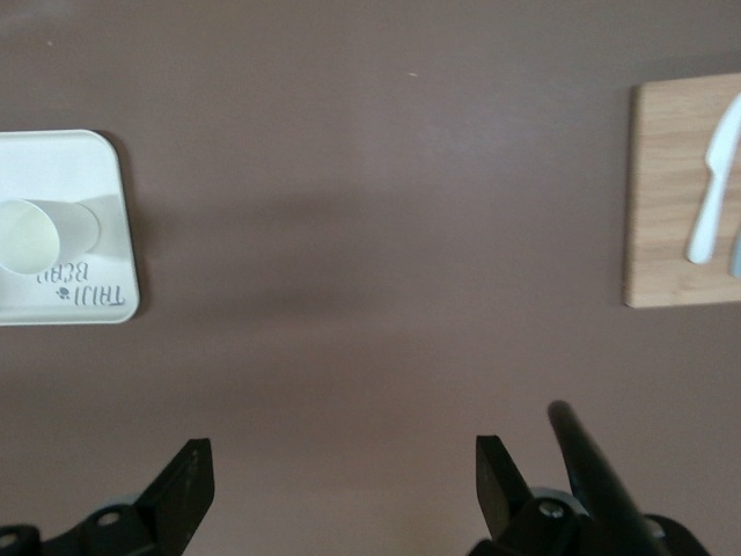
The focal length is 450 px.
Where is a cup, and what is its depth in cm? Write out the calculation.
Position in the image: (44, 234)
Edge pixels: (49, 200), (49, 268)
Span in pixels = 268 − 200 = 68 px
True span ≈ 7.3 cm
Distance = focal length × true span / span in pixels = 450 × 7.3 / 68 = 48.3 cm
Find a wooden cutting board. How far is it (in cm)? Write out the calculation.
Position in the image: (677, 112)
Edge pixels: (683, 79), (683, 304)
Span in pixels = 304 − 79 = 225 px
True span ≈ 23.7 cm
Distance = focal length × true span / span in pixels = 450 × 23.7 / 225 = 47.4 cm
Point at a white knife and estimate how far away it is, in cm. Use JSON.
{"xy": [719, 156], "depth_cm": 45.8}
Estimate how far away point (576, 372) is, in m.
0.535
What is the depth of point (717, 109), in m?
0.449
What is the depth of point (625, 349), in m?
0.526
